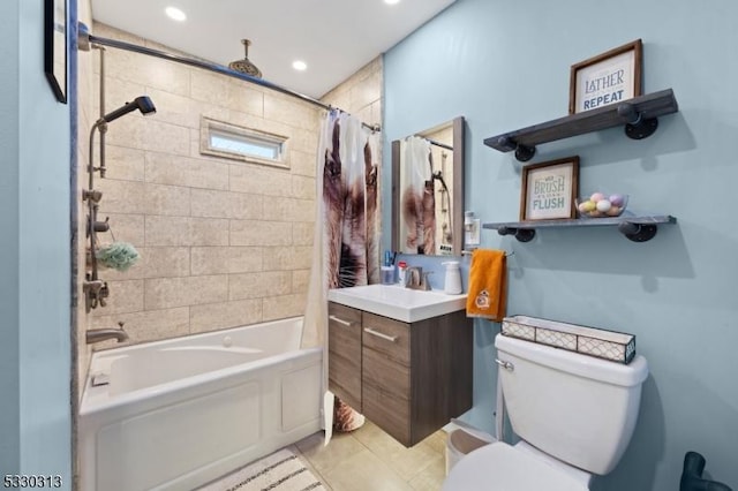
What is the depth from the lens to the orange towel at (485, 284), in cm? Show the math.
Opposite edges: (492, 248), (485, 319)
Actual size parallel to the image plane ≈ 36.2 cm
Size in pixels = √((492 − 485)² + (319 − 248)²) = 71 px
Focal length ≈ 310 px
Depth = focal length × actual size ÷ size in pixels = 310 × 36.2 ÷ 71 = 158.1 cm
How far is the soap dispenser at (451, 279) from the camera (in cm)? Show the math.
Opposite edges: (451, 260), (453, 294)
Actual size parallel to the image plane ≈ 19.7 cm
Size in pixels = √((453 − 451)² + (294 − 260)²) = 34 px
Depth = focal length × actual size ÷ size in pixels = 310 × 19.7 ÷ 34 = 179.6 cm
